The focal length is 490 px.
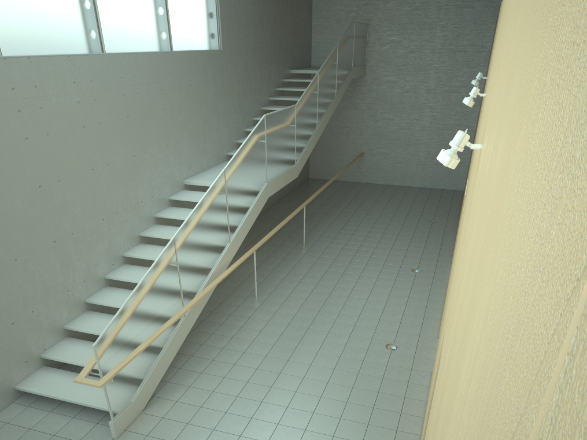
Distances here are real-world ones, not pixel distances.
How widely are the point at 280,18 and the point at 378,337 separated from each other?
8.71 m

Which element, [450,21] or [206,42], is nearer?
[206,42]

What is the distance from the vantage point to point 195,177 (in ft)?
30.7

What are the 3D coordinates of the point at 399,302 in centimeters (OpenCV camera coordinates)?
(177, 132, 813)

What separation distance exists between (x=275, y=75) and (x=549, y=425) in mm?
13263

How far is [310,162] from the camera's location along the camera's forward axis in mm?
16376

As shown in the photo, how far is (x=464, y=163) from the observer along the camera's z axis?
49.0 ft

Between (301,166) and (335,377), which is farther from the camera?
(301,166)

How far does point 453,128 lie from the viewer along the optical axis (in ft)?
48.6

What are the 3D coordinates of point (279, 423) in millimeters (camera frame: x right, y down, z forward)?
(-157, 2221, 5148)

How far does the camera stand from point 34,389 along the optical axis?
548 centimetres

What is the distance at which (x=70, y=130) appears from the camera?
6538mm

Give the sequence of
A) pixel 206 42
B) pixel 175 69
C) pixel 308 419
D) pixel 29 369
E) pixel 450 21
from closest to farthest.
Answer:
pixel 308 419 → pixel 29 369 → pixel 175 69 → pixel 206 42 → pixel 450 21

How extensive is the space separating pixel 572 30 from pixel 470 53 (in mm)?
15011

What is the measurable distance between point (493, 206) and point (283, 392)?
17.2 ft

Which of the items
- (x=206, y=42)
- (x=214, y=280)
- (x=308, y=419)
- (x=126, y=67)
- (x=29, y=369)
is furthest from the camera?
(x=206, y=42)

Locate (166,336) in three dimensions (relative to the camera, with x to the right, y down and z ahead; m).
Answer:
(-1.55, 1.37, 5.83)

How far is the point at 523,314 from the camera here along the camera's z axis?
349 millimetres

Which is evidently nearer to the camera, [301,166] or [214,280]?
[214,280]

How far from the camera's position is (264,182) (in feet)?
28.1

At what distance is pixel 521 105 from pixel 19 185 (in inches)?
237

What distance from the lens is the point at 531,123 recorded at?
581 millimetres

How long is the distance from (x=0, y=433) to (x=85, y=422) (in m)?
0.89
